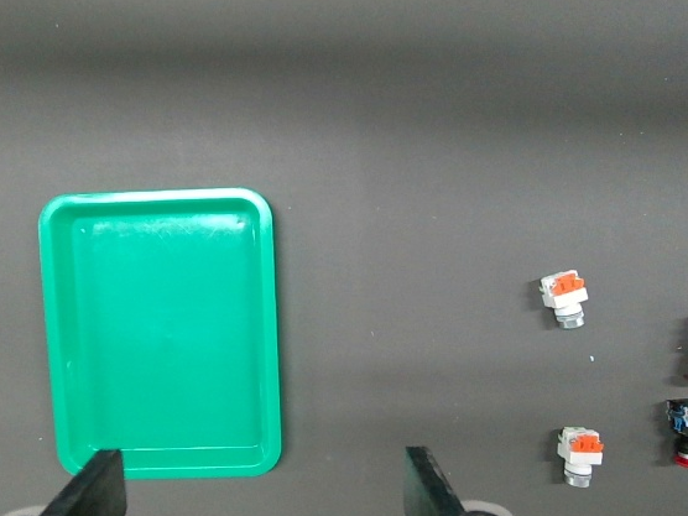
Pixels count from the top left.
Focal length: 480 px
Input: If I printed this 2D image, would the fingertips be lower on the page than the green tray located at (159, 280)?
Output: Yes.
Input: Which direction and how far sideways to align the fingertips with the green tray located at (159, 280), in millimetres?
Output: Left 152 millimetres.
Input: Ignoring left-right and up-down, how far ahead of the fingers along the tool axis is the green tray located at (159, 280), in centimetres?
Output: 40.7 centimetres.
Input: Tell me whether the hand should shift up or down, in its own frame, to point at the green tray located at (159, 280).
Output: Up.
